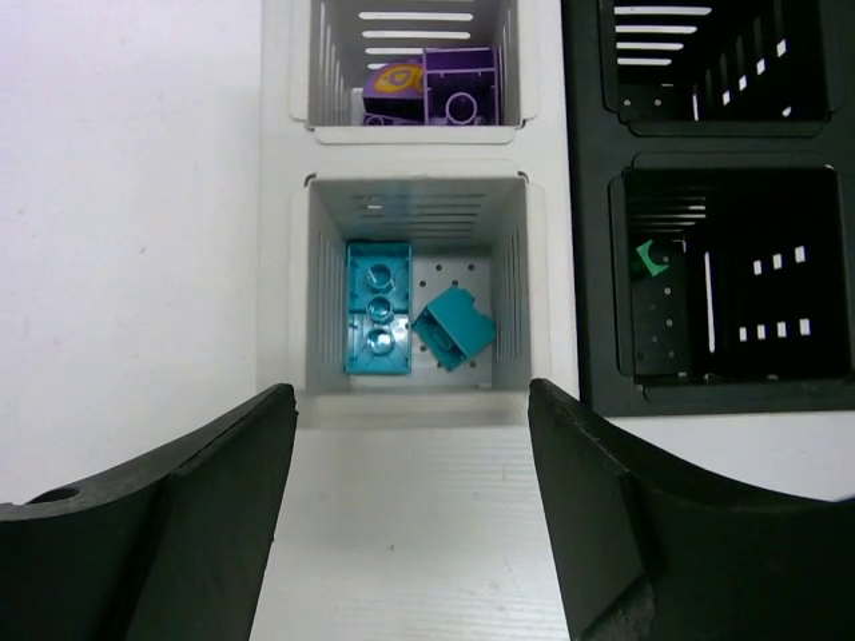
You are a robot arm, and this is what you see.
Should I tell someone to clear more table space for the teal plastic brick @ (x=449, y=326) than for the white bin @ (x=473, y=221)?
no
Suppose the teal plastic brick @ (x=449, y=326) exactly fills one box and the white bin @ (x=473, y=221) exactly fills another. Which box holds the white bin @ (x=473, y=221), the smaller box or the bigger box?
the bigger box
